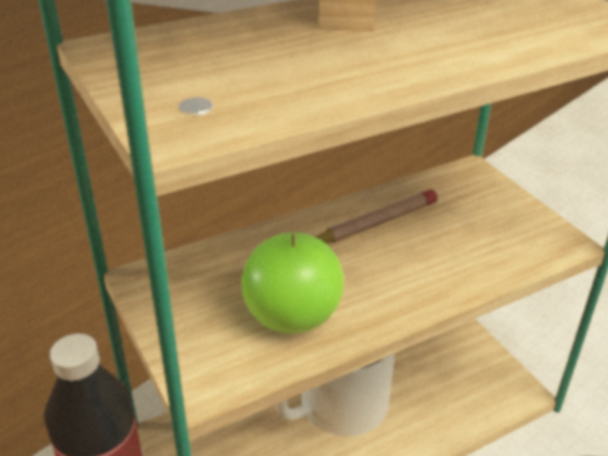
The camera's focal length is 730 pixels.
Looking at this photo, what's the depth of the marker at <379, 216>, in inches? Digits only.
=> 23.8
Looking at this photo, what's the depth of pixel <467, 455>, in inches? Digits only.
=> 26.3
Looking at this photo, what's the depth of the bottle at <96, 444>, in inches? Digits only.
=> 20.6
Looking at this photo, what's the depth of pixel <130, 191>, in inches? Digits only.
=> 91.3
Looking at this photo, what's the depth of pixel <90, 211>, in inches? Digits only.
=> 20.7
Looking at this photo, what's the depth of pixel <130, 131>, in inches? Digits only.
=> 12.5
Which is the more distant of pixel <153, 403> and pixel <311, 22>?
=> pixel <153, 403>
